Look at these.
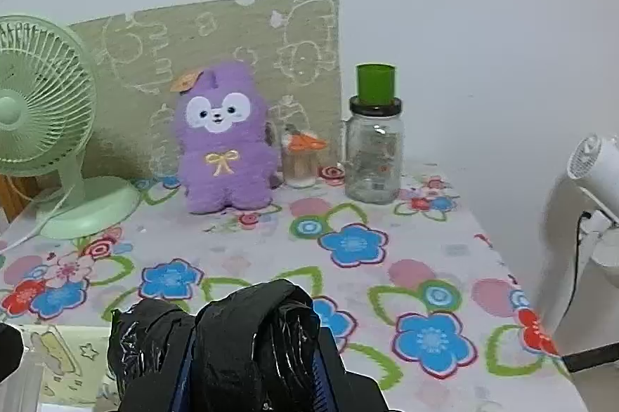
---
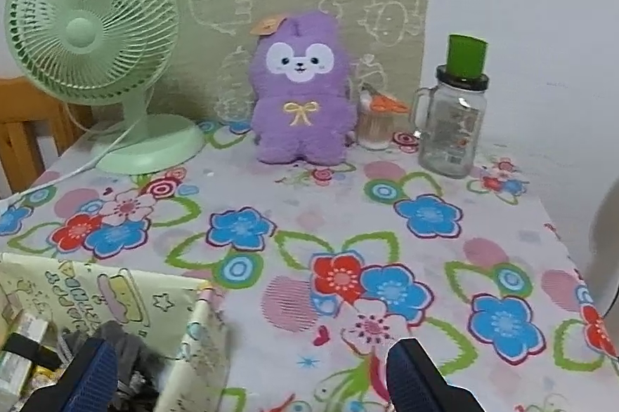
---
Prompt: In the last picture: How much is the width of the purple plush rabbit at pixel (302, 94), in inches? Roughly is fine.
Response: 5in

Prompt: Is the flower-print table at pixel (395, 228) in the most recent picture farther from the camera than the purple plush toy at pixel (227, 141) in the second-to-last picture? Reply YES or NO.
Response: NO

